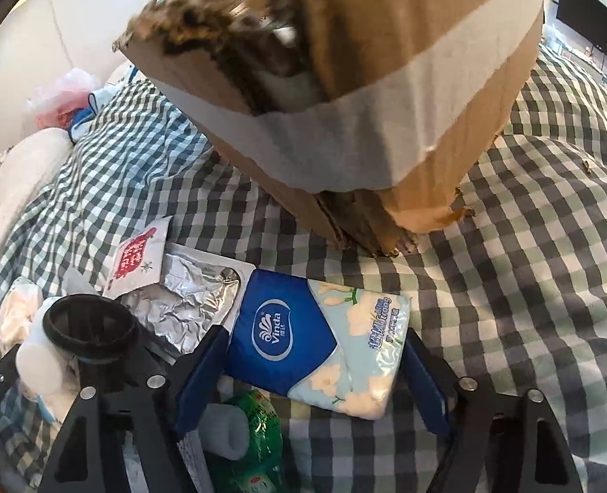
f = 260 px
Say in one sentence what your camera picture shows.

A gripper's two jaws are on either side of a blue and floral Vinda pack, with a worn cardboard box and other items on a checked cloth.

Less than 20 cm from the camera: is that where the blue Vinda tissue pack located at [313, 340] is? True or false?

True.

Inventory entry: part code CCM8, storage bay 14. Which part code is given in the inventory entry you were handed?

Part code CCM8.

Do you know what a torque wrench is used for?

It is used to tighten a nut or bolt to a set torque.

Calculate the distance from the cardboard box located at [355, 103] to pixel [472, 198]. Answer in a sentence.

I'd say 12.8 cm.

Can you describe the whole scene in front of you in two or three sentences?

A checked cloth covers most of the view, with a battered, taped cardboard box standing out at the top. Below it, a Vinda pack lies between the gripper's jaws, with a silvery foil item, a green package and other clutter to the left. Part of a dark screen-like object shows in the top right corner.

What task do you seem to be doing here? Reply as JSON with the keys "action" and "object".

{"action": "grasping or holding", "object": "tissue pack"}

